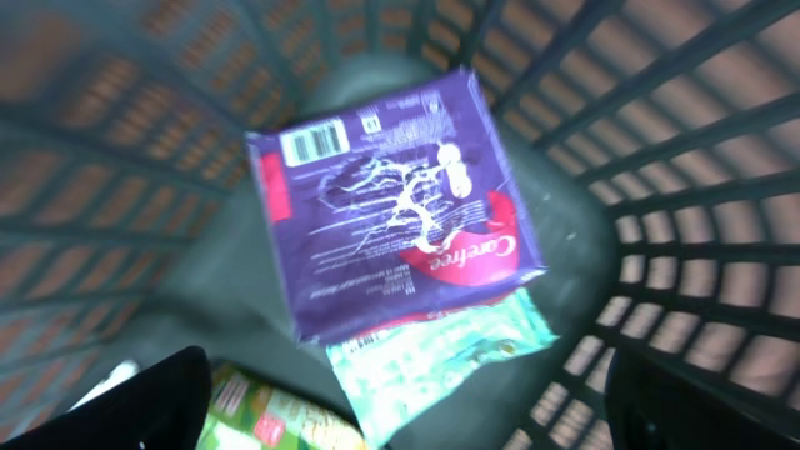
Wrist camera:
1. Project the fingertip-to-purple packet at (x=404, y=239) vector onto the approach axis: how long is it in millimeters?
116 mm
